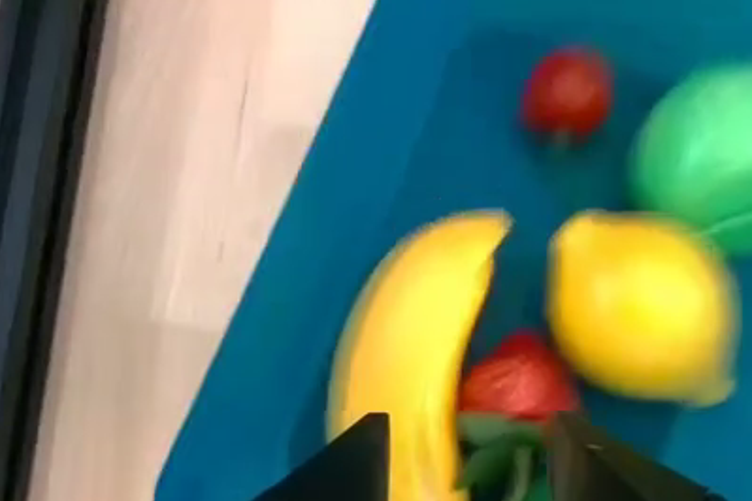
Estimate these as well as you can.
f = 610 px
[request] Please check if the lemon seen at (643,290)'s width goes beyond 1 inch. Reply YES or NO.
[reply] YES
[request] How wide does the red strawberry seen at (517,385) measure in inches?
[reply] around 1.0 inches
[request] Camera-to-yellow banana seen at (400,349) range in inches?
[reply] around 5.8 inches
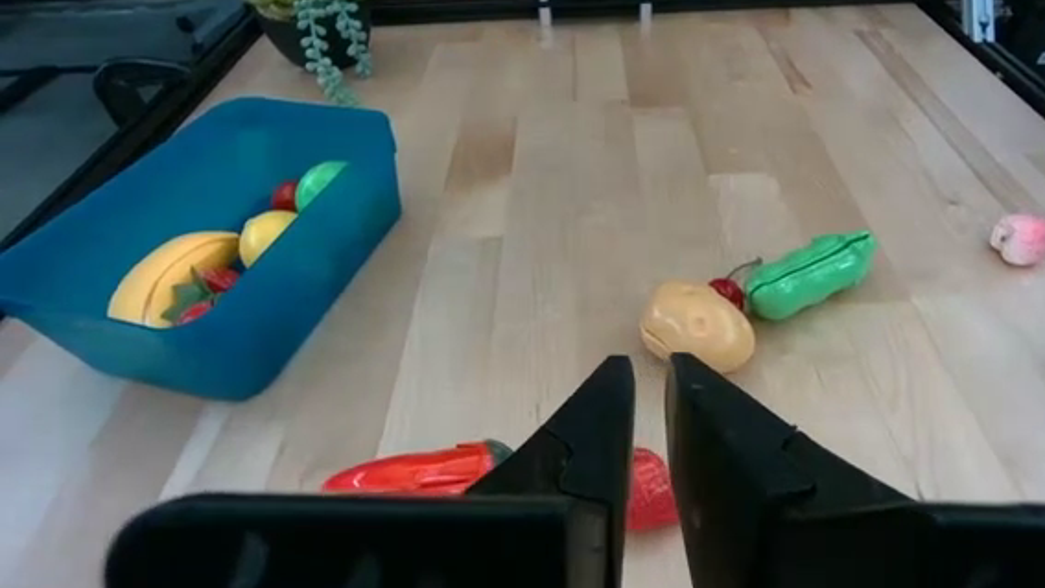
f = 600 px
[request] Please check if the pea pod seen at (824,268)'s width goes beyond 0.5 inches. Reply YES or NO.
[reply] YES
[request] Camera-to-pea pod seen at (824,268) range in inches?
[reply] around 12.4 inches
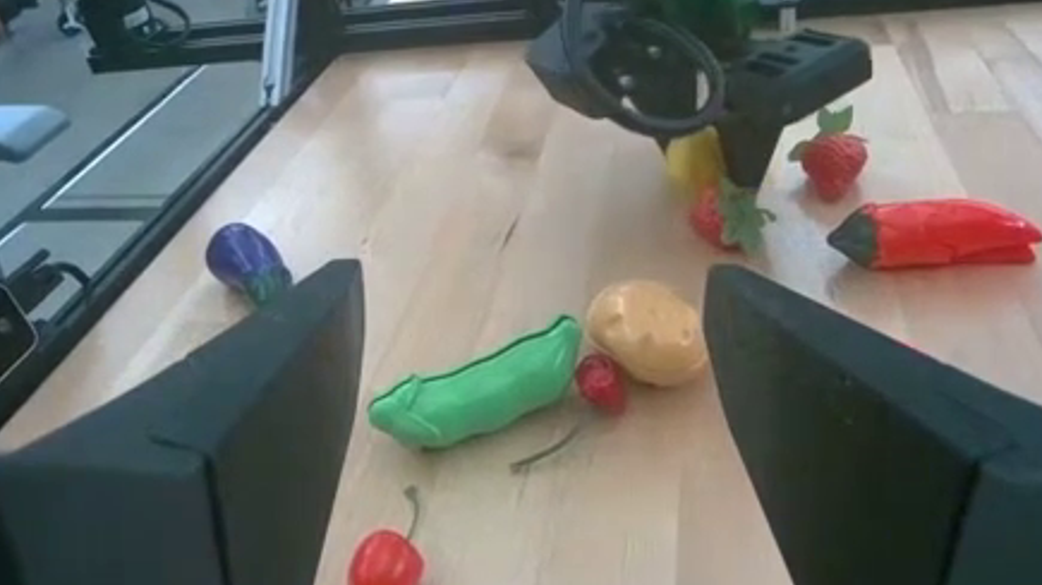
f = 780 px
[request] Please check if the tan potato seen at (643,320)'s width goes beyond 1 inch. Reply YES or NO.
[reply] YES
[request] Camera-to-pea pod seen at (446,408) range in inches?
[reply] around 12.3 inches
